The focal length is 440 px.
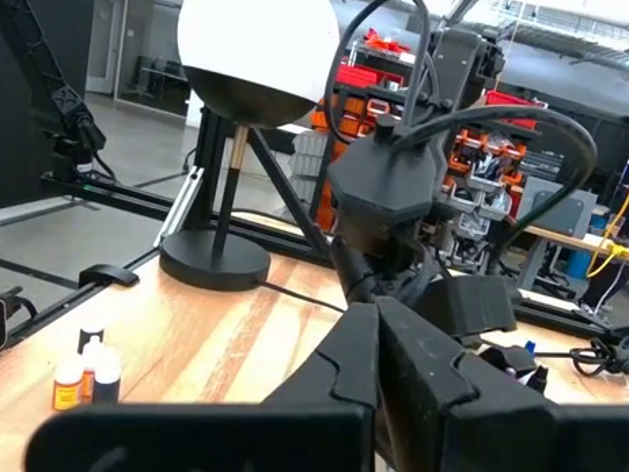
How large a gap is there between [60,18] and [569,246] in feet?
9.711

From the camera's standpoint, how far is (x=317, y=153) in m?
2.603

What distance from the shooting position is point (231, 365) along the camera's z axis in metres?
0.431

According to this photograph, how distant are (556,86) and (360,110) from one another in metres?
3.041

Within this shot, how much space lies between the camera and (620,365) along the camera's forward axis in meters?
0.592

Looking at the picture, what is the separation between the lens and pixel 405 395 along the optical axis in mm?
78

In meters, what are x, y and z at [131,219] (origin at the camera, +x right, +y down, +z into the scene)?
(-1.220, -0.108, 2.999)

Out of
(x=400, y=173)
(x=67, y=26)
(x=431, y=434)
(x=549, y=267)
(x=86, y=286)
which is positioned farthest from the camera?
(x=549, y=267)

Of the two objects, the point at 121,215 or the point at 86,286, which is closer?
the point at 86,286

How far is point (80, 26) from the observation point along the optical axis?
266.3 centimetres

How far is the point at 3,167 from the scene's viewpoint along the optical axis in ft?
8.229

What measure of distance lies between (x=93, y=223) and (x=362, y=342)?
10.037 feet

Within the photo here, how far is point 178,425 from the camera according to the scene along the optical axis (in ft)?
0.120

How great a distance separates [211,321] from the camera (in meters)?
0.495

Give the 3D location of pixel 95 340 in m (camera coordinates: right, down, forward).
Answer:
(-0.167, 0.080, 0.343)

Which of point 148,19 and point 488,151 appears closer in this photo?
point 488,151

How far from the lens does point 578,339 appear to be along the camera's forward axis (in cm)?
69.2

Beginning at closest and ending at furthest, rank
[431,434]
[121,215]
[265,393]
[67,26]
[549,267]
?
[431,434] → [265,393] → [67,26] → [121,215] → [549,267]

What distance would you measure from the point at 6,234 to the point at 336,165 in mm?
2692

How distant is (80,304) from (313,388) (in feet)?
1.564

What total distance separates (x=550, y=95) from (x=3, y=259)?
468.8 centimetres

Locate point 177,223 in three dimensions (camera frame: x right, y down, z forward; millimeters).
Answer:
(-206, -18, 675)
